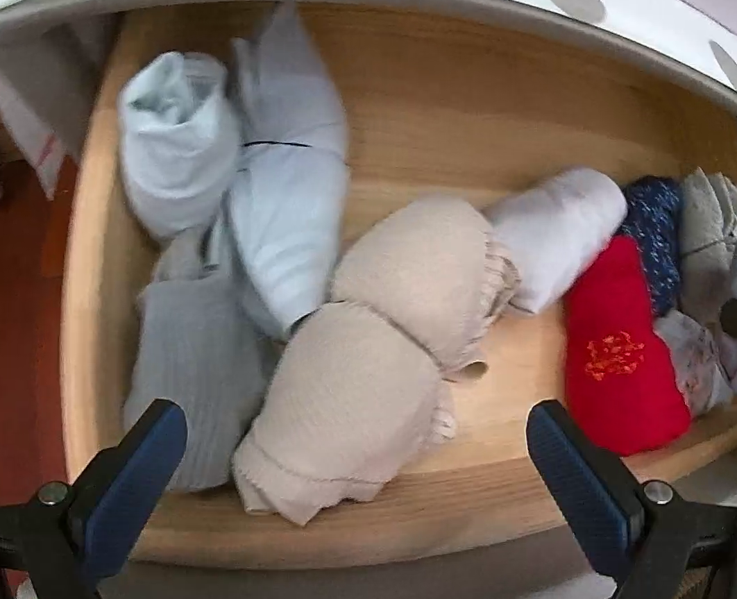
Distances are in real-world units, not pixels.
Q: Calculate the distance from point column 261, row 439 to point column 386, row 317.
A: A straight line from point column 261, row 439 to point column 386, row 317 would be 0.064 meters long.
Q: Could you check if point column 189, row 487 is closer to the camera than 0.2 meters? (yes/no)
A: Yes
Q: Need depth of point column 623, row 346 from the camera.
A: Point column 623, row 346 is at a depth of 0.193 meters.
Q: I need to know if point column 261, row 439 is closer than 0.07 meters to the camera. (yes/no)
A: No
Q: How far is it from point column 354, row 76 over to point column 443, row 302?
A: Point column 354, row 76 and point column 443, row 302 are 0.162 meters apart.
